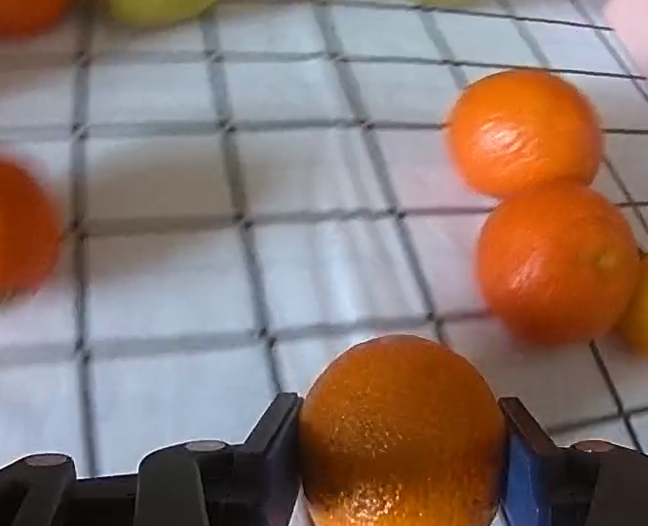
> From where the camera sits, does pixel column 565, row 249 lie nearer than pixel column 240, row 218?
yes
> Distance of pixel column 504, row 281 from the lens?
18.4 centimetres
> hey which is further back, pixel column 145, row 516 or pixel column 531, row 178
pixel column 531, row 178
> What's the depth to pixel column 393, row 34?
28.5 centimetres
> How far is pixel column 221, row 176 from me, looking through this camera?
21.9 centimetres
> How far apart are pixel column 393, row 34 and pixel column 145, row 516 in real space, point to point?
24.2 centimetres
